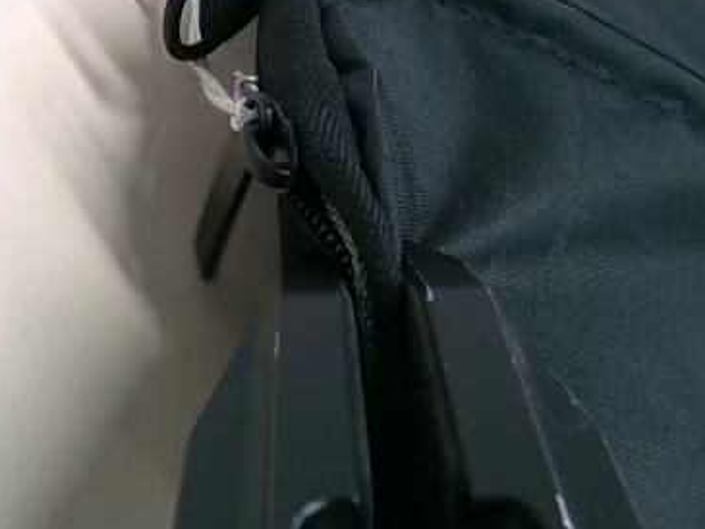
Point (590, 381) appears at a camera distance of 11cm.
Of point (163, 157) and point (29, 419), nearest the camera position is point (29, 419).
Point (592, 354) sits 11cm from the camera.
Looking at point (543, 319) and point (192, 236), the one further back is point (192, 236).
